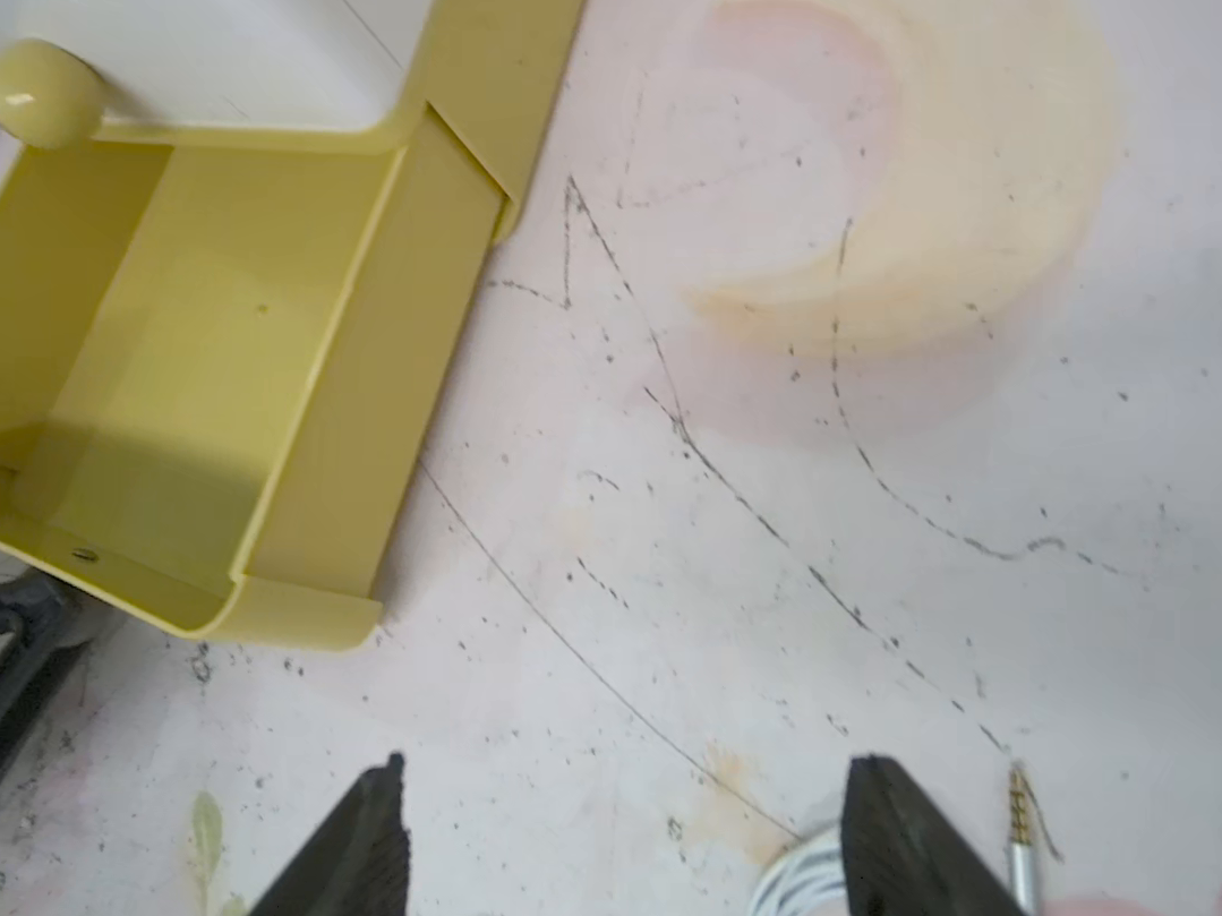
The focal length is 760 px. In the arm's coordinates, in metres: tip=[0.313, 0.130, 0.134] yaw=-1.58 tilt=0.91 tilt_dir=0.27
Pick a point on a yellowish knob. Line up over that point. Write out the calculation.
Yellowish knob: at (45, 88)
Going straight down, the gripper lands at: (776, 758)
Gap right in the picture ≈ -0.176 m
Gap up in the picture ≈ 0.158 m
Picture right, in the arm's axes = (cos(yaw), sin(yaw)) = (cos(-1.58), sin(-1.58)) = (-0.009, -1.000)
Picture up, in the arm's axes = (-sin(yaw), cos(yaw)) = (1.000, -0.009)
Move = gap right * picture right + gap up * picture up = -0.176 * (-0.009, -1.000) + 0.158 * (1.000, -0.009) = (0.160, 0.175) m
Target = tip + move = (0.313, 0.130) + (0.160, 0.175) = (0.473, 0.305) m
Distance to move = sqrt(0.160^2 + 0.175^2) = 0.237 m
Lined up before moving (within 0.02 m)? 0.237 >= 0.02, so no
